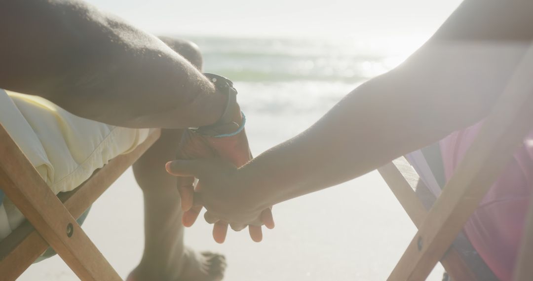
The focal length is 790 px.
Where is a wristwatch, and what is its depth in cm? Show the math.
Position in the image: (228, 111)
Edge pixels: (220, 136), (225, 77)
Apparent size = √((225 − 220)² + (136 − 77)²) = 59 px
Physical size ≈ 7.0 cm
Depth = focal length × physical size ÷ apparent size = 790 × 7.0 ÷ 59 = 93.7 cm
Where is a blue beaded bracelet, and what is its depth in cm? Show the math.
Position in the image: (235, 132)
Edge pixels: (211, 136), (246, 120)
Apparent size = √((246 − 211)² + (136 − 120)²) = 38 px
Physical size ≈ 4.6 cm
Depth = focal length × physical size ÷ apparent size = 790 × 4.6 ÷ 38 = 95.6 cm
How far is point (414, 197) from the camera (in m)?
0.81
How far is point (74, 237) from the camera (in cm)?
77.7
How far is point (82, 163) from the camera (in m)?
0.83
